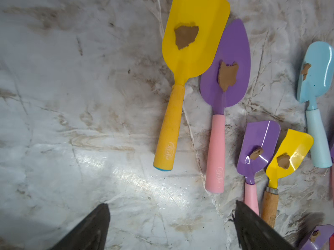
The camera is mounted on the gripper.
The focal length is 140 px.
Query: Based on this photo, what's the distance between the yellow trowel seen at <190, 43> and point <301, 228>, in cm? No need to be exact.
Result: My estimate is 43 centimeters.
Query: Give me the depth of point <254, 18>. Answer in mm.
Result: 201 millimeters or so.
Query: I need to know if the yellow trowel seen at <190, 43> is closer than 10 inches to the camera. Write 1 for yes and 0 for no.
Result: 1
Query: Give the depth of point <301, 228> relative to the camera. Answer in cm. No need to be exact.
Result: Looks like 30 centimeters.
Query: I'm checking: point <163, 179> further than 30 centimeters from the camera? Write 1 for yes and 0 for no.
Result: 0
